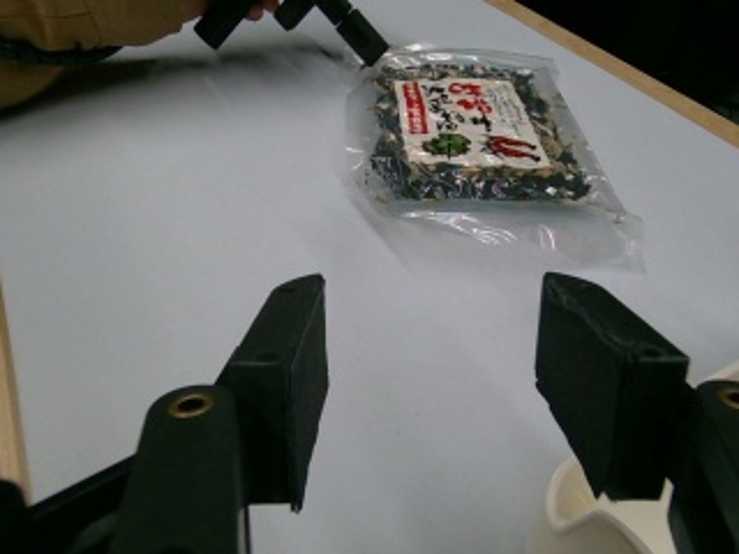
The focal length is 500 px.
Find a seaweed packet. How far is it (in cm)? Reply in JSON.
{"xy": [476, 162], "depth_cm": 33.6}
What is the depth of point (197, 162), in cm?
34.2
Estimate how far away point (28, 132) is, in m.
0.352
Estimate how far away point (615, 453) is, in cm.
7.4
